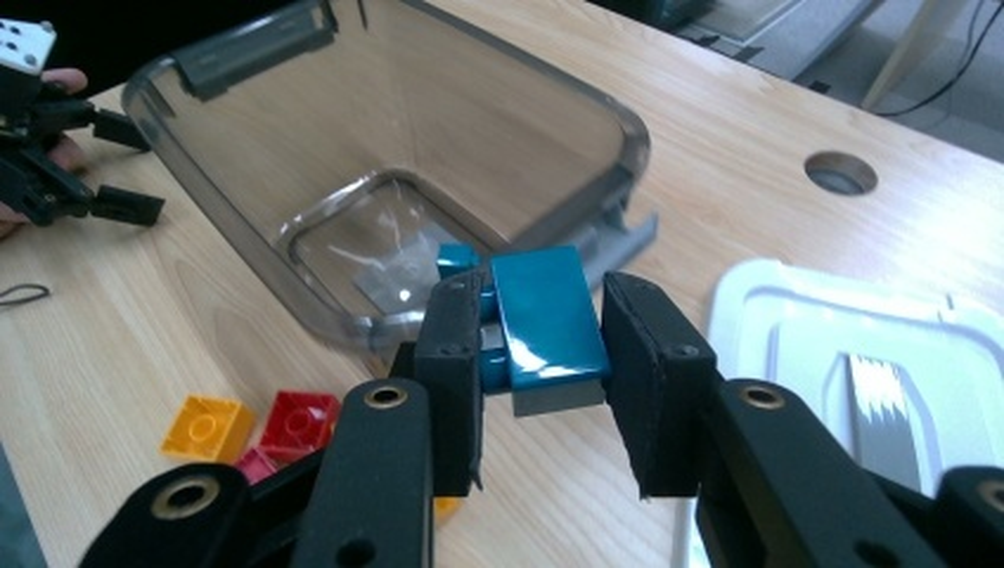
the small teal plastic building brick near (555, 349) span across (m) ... 0.019
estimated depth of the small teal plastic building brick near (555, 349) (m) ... 0.096
